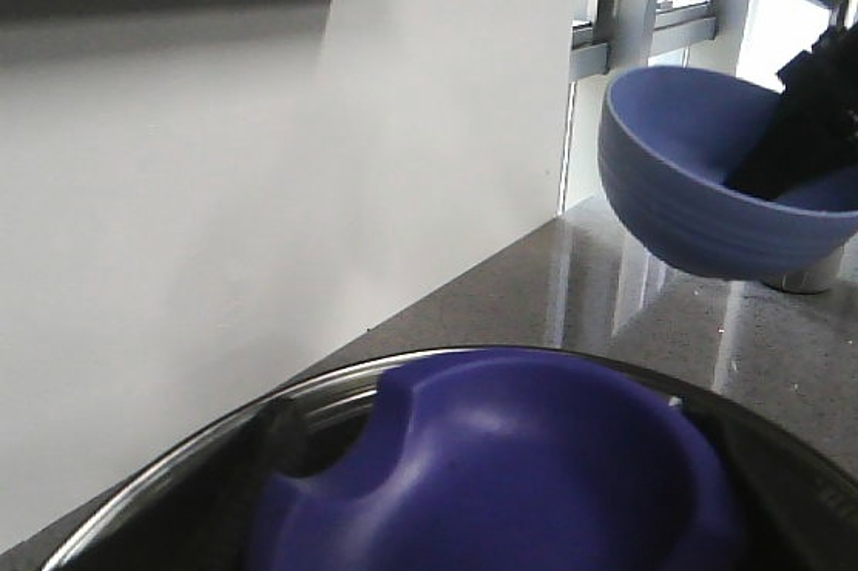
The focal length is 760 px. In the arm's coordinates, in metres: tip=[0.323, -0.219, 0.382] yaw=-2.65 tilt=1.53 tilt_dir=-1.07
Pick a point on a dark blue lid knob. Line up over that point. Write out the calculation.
Dark blue lid knob: at (494, 503)
Where the gripper would land: (492, 456)
Error right in the image ≈ 0.000 m
Error up in the image ≈ -0.019 m
Image right, in the arm's axes = (cos(yaw), sin(yaw)) = (cos(-2.65), sin(-2.65)) = (-0.882, -0.472)
Image up, in the arm's axes = (-sin(yaw), cos(yaw)) = (0.472, -0.882)
Move = error right * image right + error up * image up = 0.000 * (-0.882, -0.472) + (-0.019) * (0.472, -0.882) = (-0.009, 0.017) m
New position = tip + move = (0.323, -0.219) + (-0.009, 0.017) = (0.314, -0.202) m
Distance to move = sqrt((-0.009)^2 + 0.017^2) = 0.019 m
Lined up before moving (within 0.02 m)? 0.019 < 0.02, so yes
